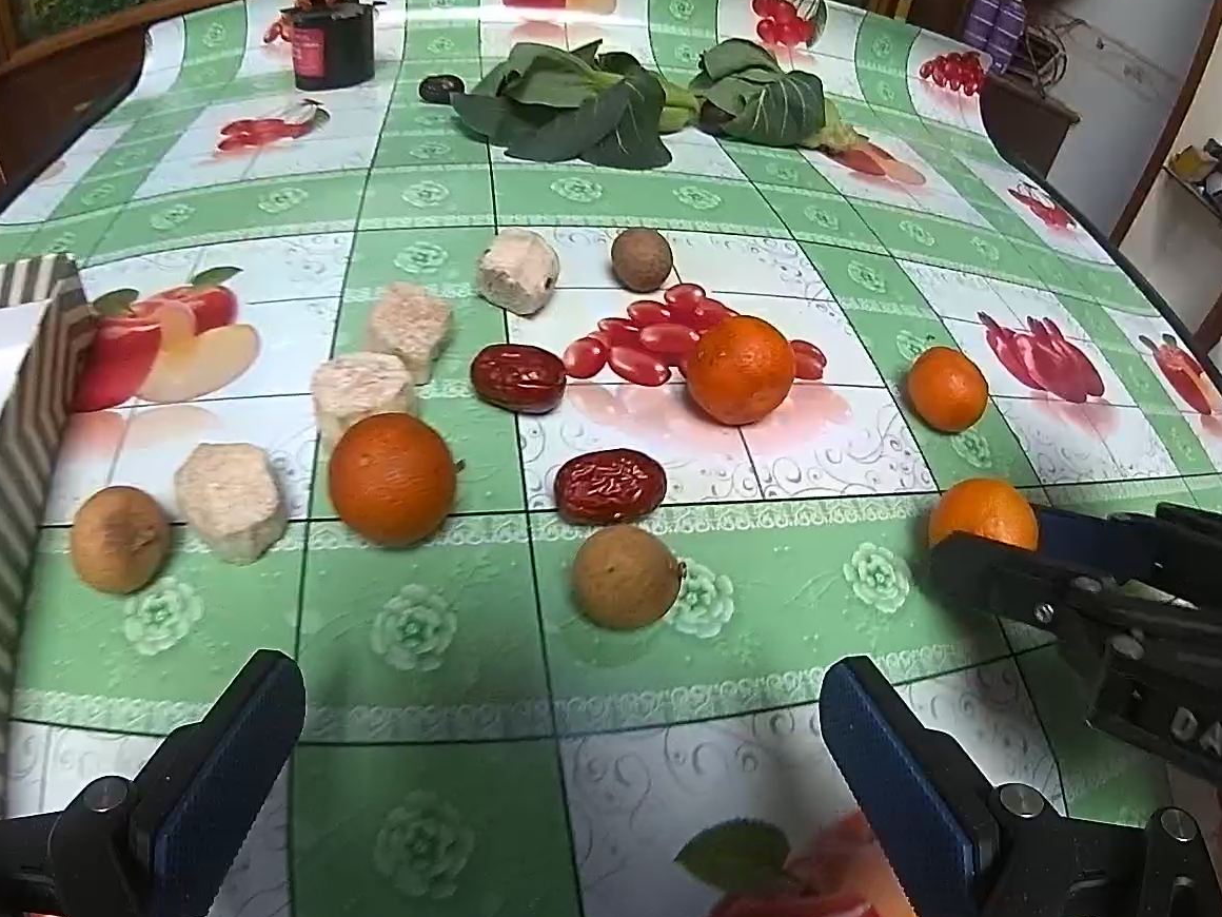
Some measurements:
<question>If the robot picked up the brown round fruit at pixel 121,530, would it need to carry it left or right to reach the orange at pixel 390,464?</question>
<answer>right</answer>
<question>For grasp planning: is the width of the orange at pixel 390,464 more than 6 cm? (Y/N)</question>
<answer>N</answer>
